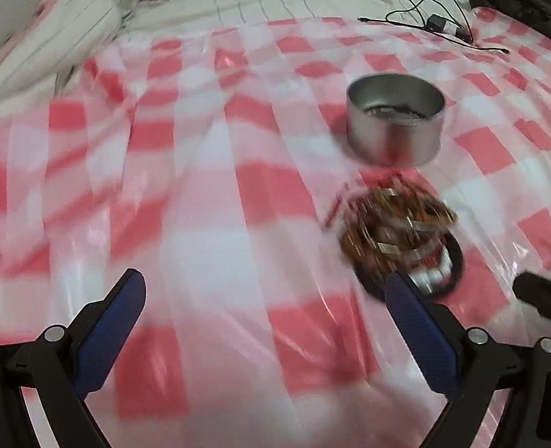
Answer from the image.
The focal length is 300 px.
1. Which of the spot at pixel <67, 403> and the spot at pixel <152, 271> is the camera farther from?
the spot at pixel <152, 271>
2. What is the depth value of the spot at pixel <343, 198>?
~22.2 cm
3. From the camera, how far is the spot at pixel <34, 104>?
~32.9 cm
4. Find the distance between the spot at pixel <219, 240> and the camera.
~18.5 cm
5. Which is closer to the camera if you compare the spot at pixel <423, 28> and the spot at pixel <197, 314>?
the spot at pixel <197, 314>
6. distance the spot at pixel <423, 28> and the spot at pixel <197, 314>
~77.7 cm
